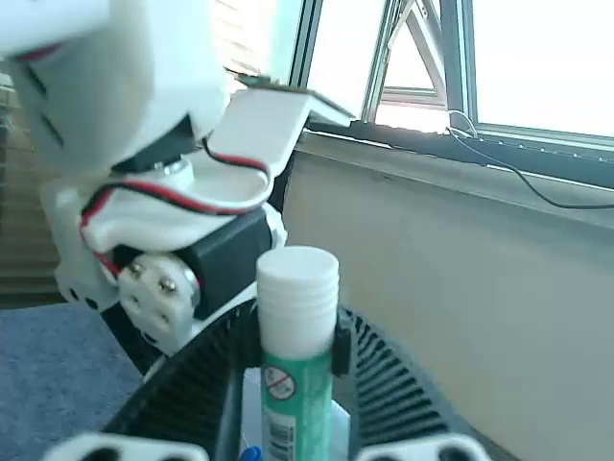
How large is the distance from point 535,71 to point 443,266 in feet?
1.511

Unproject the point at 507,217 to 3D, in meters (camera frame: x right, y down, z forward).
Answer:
(0.185, -0.013, 0.425)

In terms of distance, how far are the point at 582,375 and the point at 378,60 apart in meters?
0.598

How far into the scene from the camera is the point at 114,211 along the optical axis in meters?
0.119

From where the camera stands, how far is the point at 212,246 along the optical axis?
0.124m

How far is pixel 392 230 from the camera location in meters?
0.537

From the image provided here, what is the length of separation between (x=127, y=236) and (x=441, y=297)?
16.79 inches

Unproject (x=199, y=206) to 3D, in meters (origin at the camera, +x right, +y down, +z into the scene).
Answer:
(-0.034, -0.007, 0.123)

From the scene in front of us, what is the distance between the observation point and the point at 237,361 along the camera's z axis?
4.06 inches

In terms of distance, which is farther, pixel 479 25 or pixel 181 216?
pixel 479 25

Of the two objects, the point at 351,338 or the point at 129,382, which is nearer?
the point at 351,338

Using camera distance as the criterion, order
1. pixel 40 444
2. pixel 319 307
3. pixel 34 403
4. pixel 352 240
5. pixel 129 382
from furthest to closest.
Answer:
pixel 352 240 → pixel 129 382 → pixel 34 403 → pixel 40 444 → pixel 319 307

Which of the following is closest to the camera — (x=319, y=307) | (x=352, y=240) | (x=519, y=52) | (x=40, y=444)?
(x=319, y=307)

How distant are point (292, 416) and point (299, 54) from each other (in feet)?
2.076

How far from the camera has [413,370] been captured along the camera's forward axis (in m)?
0.097

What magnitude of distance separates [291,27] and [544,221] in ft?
1.535

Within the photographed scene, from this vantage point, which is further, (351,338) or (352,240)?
(352,240)

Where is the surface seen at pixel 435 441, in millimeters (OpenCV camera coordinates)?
(20, 37, 76)

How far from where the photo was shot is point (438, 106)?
3.422 ft

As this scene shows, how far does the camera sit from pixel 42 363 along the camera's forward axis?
0.435 m

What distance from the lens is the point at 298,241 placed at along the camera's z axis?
2.225 ft

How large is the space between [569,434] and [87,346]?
49.6cm

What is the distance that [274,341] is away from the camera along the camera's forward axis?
113 millimetres
